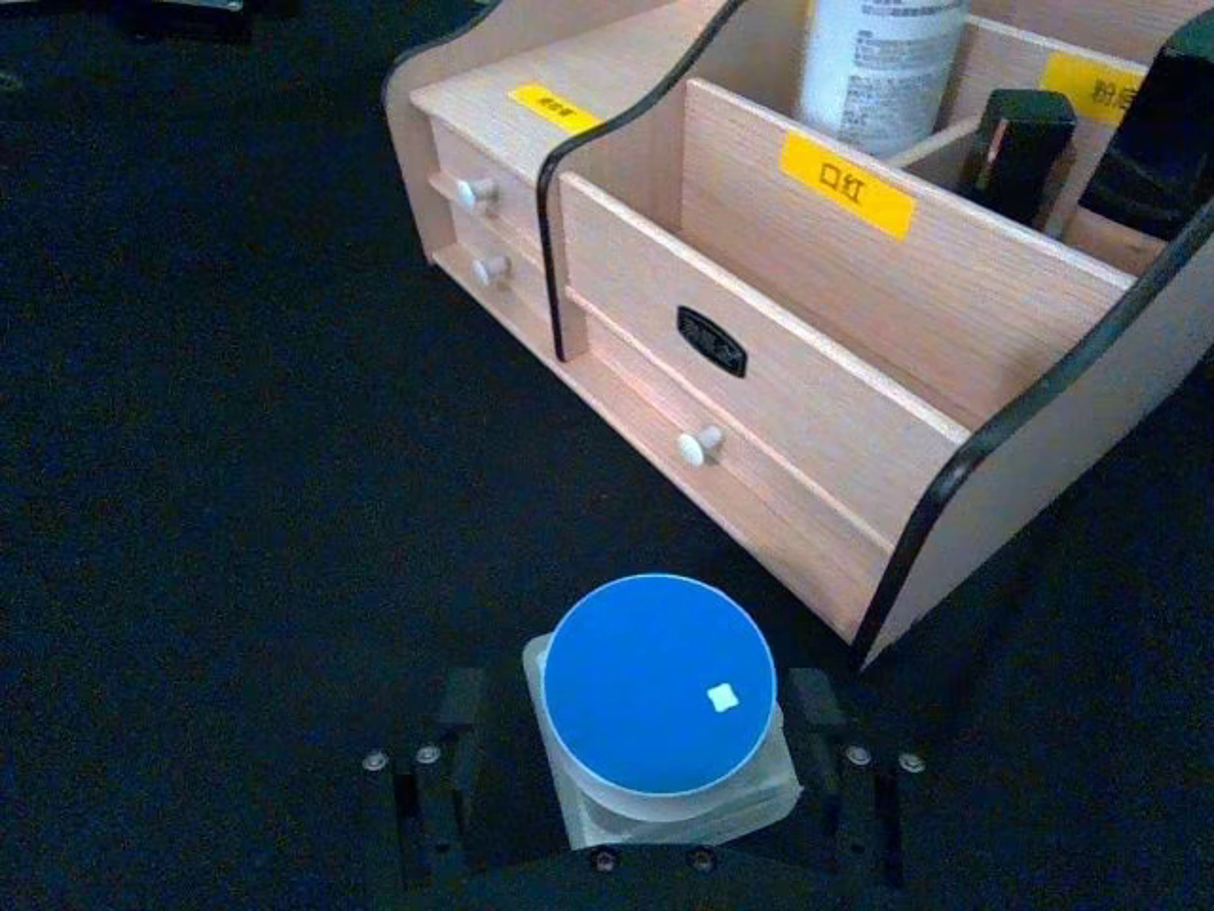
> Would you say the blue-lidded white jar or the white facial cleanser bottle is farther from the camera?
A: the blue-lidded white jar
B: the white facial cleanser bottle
B: the white facial cleanser bottle
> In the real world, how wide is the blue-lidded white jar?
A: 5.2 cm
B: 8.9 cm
A: 5.2 cm
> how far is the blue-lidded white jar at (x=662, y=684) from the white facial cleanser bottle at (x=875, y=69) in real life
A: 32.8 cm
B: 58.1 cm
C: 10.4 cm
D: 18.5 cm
D: 18.5 cm
